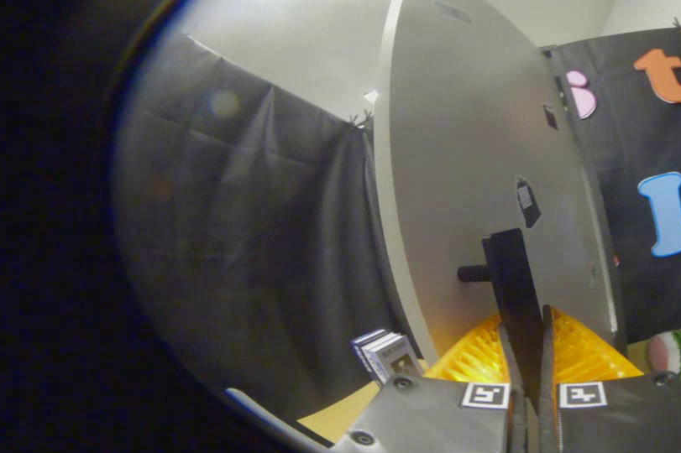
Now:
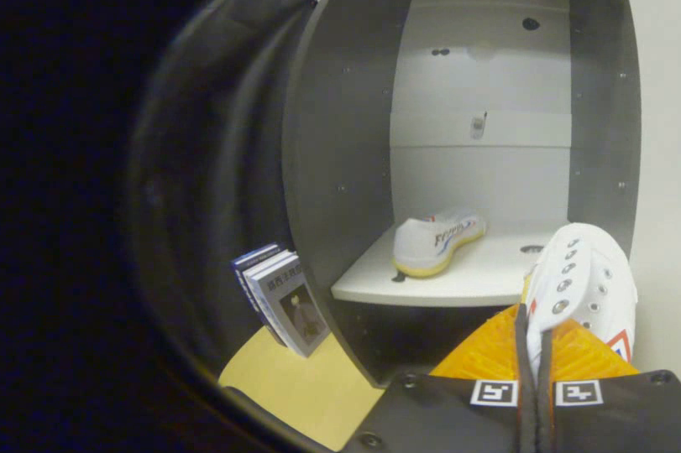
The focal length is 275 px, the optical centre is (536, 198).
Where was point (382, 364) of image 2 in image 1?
hidden
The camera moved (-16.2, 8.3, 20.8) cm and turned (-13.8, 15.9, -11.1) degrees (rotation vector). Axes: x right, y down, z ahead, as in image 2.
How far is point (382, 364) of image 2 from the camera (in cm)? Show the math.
In image 1: hidden, so can't triangulate
Depth by eye ≈ 27.3 cm
